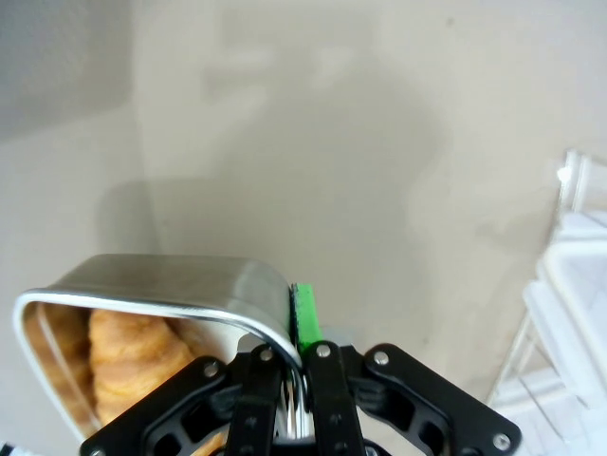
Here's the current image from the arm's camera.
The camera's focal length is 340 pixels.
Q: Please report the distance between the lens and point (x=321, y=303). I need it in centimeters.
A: 20.8 centimeters
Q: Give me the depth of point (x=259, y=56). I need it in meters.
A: 0.154 meters
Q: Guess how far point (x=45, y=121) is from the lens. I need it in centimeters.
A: 15.5 centimeters
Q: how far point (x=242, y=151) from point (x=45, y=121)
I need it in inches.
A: 4.9 inches
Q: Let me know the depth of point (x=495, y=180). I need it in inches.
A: 7.3 inches
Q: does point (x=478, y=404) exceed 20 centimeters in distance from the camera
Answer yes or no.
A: no
